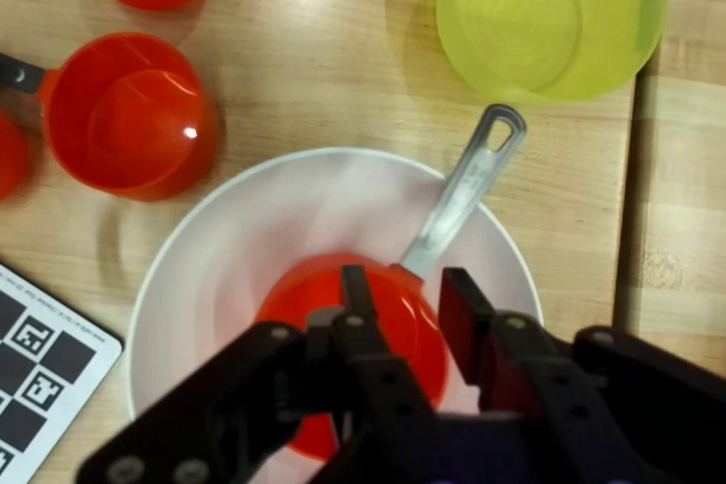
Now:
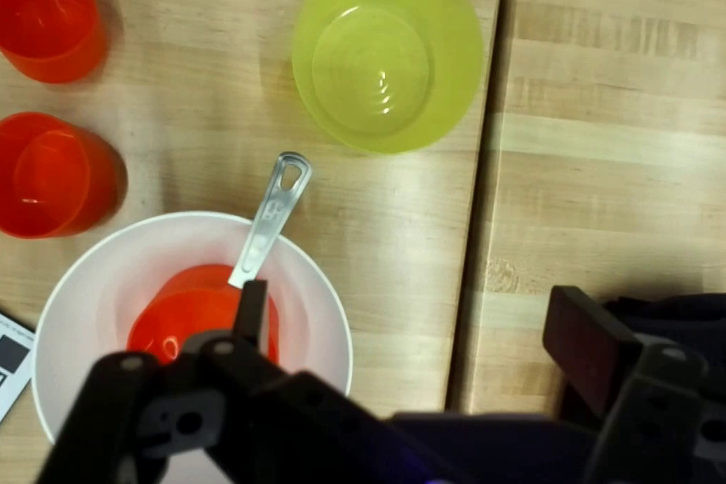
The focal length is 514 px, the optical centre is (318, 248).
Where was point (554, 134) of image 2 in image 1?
[715, 102]
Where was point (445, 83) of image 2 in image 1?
[599, 35]
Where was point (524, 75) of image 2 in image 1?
[679, 34]
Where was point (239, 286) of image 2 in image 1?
[403, 251]
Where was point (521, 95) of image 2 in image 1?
[677, 56]
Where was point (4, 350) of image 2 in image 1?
[63, 352]
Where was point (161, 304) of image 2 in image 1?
[297, 275]
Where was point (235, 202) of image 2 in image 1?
hidden
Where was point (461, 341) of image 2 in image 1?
hidden
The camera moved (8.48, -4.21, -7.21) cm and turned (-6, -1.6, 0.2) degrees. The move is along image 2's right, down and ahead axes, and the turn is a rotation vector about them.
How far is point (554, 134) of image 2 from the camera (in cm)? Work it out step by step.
Same point in image 1: (715, 102)
Lens distortion: small
Without the rotation = (715, 102) rotated by (6, 1.6, -0.2) degrees = (753, 36)
Disparity in x = 753 − 554 = 199 px
Pixels from centre = 753 − 318 = 435 px
Depth = (focal length × move right − pixels from centre × move ahead) ÷ disparity = (514 × 8.48 − 435 × (-7.21)) ÷ 199 = (4358.72 − (-3136.35)) ÷ 199 = 7495.07 ÷ 199 = 37.7 cm
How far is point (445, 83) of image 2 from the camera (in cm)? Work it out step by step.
Same point in image 1: (599, 35)
Lens distortion: small
Without the rotation = (599, 35) rotated by (6, 1.6, -0.2) degrees = (632, -36)
Disparity in x = 632 − 445 = 187 px
Pixels from centre = 632 − 318 = 314 px
Depth = (focal length × move right − pixels from centre × move ahead) ÷ disparity = (514 × 8.48 − 314 × (-7.21)) ÷ 187 = (4358.72 − (-2263.94)) ÷ 187 = 6622.66 ÷ 187 = 35.4 cm
